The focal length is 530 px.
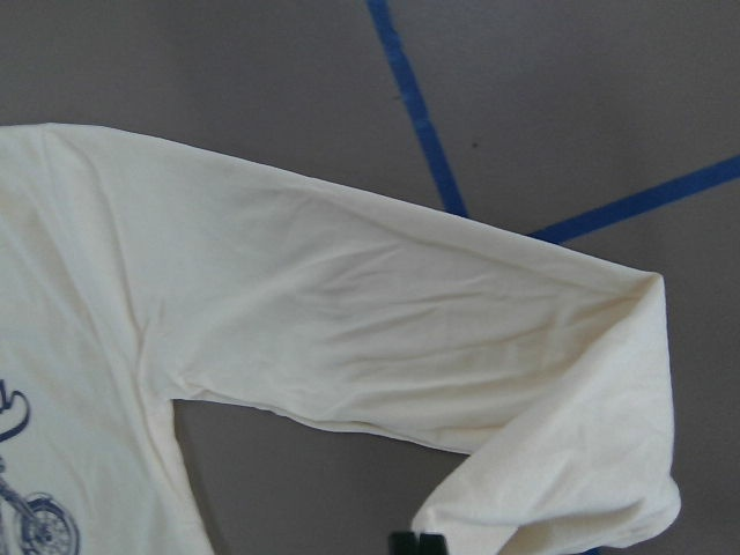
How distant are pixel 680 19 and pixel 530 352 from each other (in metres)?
0.175

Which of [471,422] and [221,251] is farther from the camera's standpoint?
[221,251]

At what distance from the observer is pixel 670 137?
10.07 inches

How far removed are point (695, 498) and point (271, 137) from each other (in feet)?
0.956

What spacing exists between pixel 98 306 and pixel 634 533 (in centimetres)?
32.0

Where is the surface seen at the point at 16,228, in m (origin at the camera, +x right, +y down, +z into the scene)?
(-0.227, -0.030, 0.342)

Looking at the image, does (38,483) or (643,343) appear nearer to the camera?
(643,343)

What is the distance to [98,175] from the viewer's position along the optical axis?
0.327 metres

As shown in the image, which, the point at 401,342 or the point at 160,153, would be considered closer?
the point at 401,342

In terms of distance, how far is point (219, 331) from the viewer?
0.317 metres

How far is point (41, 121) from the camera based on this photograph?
0.335m

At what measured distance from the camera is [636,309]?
25.4 cm

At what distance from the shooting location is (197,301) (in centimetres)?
31.9

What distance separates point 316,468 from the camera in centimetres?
31.1

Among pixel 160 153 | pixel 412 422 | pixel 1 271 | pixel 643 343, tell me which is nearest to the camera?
pixel 643 343

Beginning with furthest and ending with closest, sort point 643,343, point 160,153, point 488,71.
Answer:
point 160,153, point 488,71, point 643,343

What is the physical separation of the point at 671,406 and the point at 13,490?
1.336 ft

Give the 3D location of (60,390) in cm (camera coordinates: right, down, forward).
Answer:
(-20.0, 7.4, 34.4)

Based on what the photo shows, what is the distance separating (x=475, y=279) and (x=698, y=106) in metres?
0.132

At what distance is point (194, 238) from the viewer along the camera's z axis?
316 mm

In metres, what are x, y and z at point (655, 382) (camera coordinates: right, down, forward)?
(0.133, 0.050, 0.250)

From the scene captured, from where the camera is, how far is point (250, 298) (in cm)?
31.2

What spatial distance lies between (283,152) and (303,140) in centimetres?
1.3
